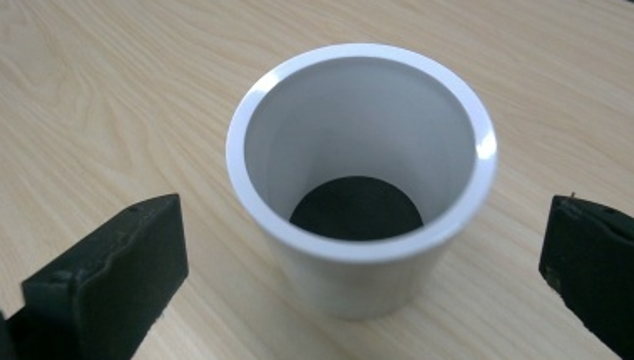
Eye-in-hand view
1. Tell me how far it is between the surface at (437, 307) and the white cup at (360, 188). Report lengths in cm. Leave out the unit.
7.2
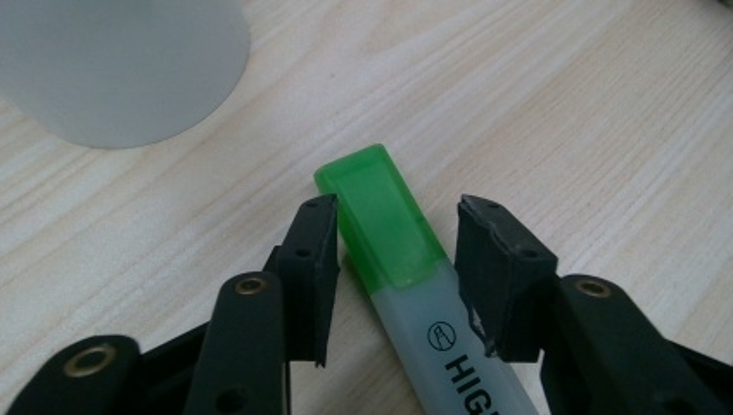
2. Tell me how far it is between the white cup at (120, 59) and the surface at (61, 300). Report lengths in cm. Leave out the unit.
7.1
